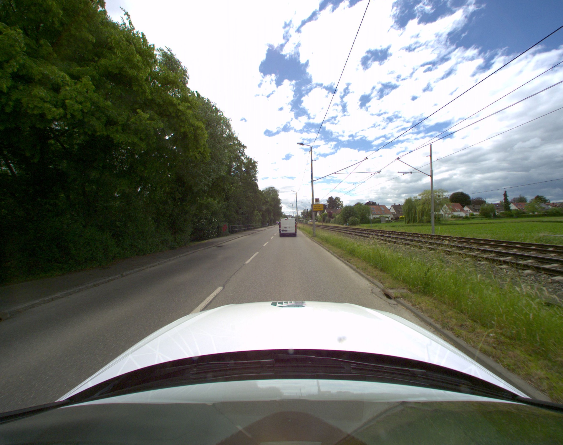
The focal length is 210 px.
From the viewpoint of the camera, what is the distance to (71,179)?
6.79 metres

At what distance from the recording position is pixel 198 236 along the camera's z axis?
25396 mm

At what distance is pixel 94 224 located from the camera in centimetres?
847

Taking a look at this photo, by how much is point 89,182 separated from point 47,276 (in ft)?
11.3

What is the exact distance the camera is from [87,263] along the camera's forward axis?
8.17 meters

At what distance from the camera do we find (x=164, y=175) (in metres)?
9.34

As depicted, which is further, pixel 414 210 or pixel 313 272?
pixel 414 210

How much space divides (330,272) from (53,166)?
10351mm

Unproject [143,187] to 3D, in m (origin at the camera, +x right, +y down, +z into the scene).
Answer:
(-7.41, -1.73, 11.00)

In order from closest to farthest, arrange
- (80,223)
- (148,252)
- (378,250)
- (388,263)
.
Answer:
1. (388,263)
2. (378,250)
3. (80,223)
4. (148,252)

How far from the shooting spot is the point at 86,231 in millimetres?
8296

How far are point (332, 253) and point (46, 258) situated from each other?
11.1 m

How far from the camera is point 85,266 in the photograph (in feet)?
26.3

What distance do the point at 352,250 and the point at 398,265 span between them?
11.7ft

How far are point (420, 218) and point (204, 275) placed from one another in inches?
3438

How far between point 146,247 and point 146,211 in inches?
88.6

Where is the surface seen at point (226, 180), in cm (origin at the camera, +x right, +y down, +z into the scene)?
(-465, -320, 1657)

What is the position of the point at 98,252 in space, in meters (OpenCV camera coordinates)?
(-7.48, 1.24, 8.45)

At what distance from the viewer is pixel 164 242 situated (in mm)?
13210

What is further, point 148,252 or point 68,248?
point 148,252

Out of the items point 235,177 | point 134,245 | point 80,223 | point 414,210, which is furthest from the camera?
point 414,210

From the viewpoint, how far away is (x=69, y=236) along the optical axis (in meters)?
7.63

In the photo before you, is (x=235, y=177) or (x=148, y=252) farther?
(x=235, y=177)
